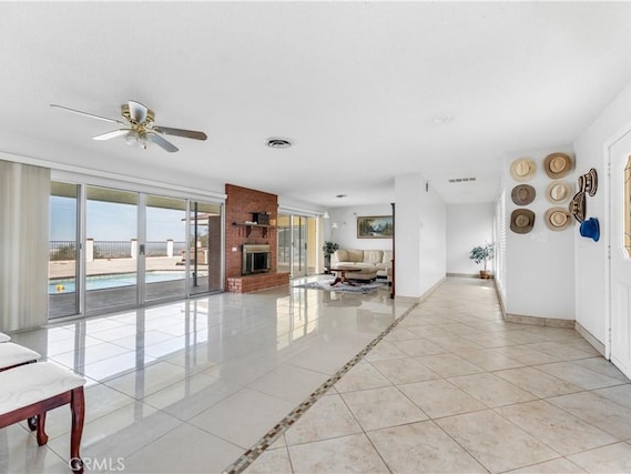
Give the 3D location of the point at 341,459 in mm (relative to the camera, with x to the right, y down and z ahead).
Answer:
(138, 1198, 1664)

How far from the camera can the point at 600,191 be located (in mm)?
3212

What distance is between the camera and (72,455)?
160 cm

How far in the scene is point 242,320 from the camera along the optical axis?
4.60m

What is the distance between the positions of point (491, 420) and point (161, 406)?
7.45 ft

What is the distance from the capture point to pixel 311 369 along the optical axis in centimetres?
284

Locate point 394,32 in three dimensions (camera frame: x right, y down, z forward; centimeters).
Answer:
(50, -129, 194)

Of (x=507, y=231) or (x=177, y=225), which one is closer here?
(x=507, y=231)

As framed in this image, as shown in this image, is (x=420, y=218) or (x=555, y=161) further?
(x=420, y=218)

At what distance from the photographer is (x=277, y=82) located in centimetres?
257

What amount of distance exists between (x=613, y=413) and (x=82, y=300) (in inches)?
245

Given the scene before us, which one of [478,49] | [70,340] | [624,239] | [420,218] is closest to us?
[478,49]

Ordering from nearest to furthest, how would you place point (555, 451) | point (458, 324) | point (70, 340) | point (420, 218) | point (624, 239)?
point (555, 451), point (624, 239), point (70, 340), point (458, 324), point (420, 218)

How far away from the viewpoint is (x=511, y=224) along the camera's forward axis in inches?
177

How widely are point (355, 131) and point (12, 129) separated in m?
4.11

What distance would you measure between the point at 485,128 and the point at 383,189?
413cm

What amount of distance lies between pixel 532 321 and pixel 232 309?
4.64 meters

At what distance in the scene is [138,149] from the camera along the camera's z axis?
4577 mm

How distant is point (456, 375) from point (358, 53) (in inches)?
107

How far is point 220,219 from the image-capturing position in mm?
7196

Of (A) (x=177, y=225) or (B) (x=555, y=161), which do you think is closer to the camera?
(B) (x=555, y=161)

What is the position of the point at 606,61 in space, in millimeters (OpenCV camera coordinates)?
(2136, -1289, 2251)

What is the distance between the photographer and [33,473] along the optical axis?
1.59 metres
